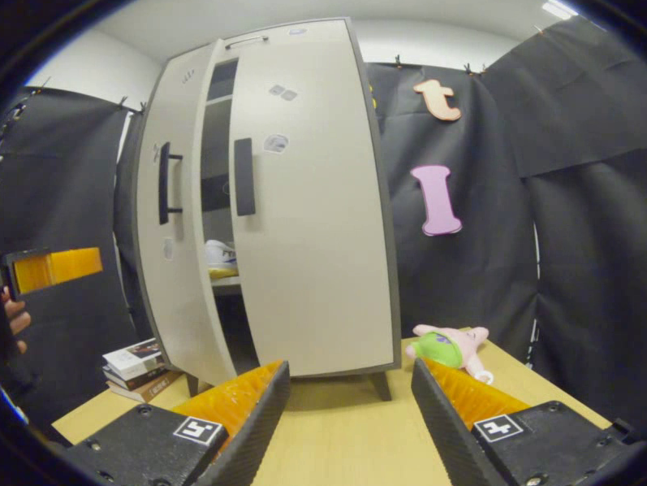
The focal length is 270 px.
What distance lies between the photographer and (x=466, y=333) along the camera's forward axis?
579mm

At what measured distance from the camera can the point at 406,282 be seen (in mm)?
890

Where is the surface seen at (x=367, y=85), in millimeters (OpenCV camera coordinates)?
(80, -365, 432)

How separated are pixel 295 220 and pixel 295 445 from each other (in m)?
0.449

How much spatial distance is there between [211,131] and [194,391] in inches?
30.21

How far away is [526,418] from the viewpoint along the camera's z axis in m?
0.050

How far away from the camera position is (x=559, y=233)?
69.3 cm

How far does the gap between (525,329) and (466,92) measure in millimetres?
1296

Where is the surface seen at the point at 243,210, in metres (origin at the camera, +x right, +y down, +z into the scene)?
(-0.120, -0.056, 0.377)

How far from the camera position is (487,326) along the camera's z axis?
0.873 metres

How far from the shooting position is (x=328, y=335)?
1.382ft

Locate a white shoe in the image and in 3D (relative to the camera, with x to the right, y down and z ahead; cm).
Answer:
[220, 254], at (-19.3, 2.2, 45.8)

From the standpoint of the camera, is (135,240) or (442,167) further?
(442,167)

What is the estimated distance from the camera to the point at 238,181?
1.230ft

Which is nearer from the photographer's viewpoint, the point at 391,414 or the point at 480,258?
the point at 391,414

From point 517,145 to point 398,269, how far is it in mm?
821

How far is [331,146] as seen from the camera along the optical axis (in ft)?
1.381

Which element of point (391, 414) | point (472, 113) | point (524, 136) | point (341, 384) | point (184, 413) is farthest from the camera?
point (472, 113)
